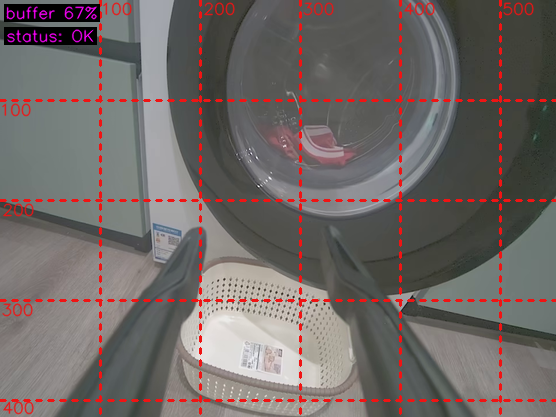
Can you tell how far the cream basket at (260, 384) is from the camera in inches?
15.7

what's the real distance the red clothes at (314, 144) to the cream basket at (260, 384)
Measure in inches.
17.8

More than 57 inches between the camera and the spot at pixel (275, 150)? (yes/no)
no

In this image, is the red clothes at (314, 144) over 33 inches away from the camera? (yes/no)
no

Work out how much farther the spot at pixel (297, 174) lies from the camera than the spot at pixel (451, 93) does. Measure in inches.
5.4

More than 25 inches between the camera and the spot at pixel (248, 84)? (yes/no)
no

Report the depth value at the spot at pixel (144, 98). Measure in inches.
19.8

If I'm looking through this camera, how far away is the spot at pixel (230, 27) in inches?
16.6

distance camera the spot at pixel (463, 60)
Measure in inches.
15.5

